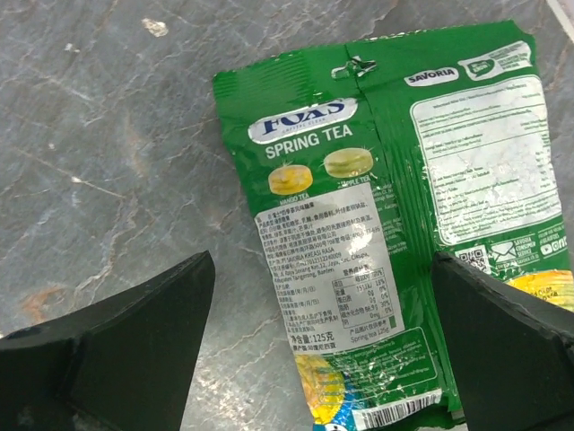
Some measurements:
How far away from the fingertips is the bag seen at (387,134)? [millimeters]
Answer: I'd put it at 55 mm.
